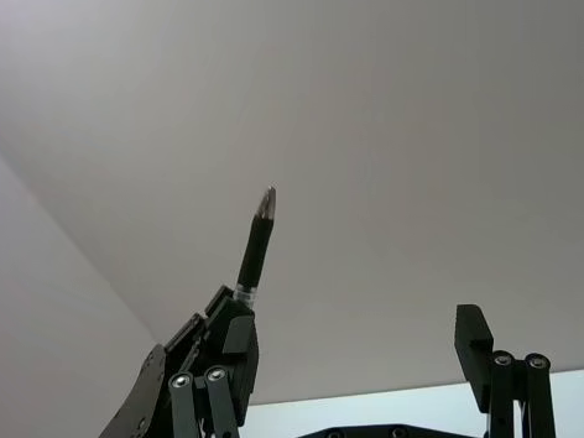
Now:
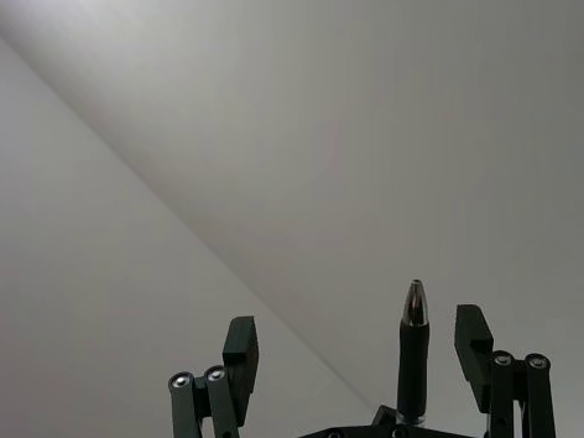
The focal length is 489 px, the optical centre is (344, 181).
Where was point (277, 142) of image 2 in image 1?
[133, 89]
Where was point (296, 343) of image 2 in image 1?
[118, 306]
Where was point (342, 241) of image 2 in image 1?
[182, 197]
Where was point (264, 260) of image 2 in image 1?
[98, 214]
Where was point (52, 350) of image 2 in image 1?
out of view
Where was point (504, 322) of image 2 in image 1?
[315, 278]
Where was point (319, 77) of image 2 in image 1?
[185, 30]
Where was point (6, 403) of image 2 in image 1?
out of view
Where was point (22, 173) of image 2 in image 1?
out of view
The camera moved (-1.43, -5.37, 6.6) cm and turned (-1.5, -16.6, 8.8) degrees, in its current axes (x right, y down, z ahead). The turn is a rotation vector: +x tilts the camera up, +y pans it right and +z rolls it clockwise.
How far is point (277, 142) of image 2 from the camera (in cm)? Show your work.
Match in image 1: (133, 89)
Lens distortion: small
Without the rotation = (133, 89) rotated by (1.5, 16.6, -8.8) degrees = (274, 104)
Shift in y = 104 - 142 = -38 px
Pixels from centre = 104 - 181 = -77 px
Depth = (focal length · move down - pixels from centre · move ahead) / shift = (489 · (-5.37) - (-77) · 6.6) / (-38) = (-2625.93 - (-508.2)) / (-38) = -2117.73 / (-38) = 55.7 cm
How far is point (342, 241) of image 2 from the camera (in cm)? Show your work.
Match in image 1: (182, 197)
Lens distortion: small
Without the rotation = (182, 197) rotated by (1.5, 16.6, -8.8) degrees = (332, 196)
Shift in y = 196 - 241 = -45 px
Pixels from centre = 196 - 181 = 15 px
Depth = (focal length · move down - pixels from centre · move ahead) / shift = (489 · (-5.37) - 15 · 6.6) / (-45) = (-2625.93 - 99) / (-45) = -2724.93 / (-45) = 60.6 cm
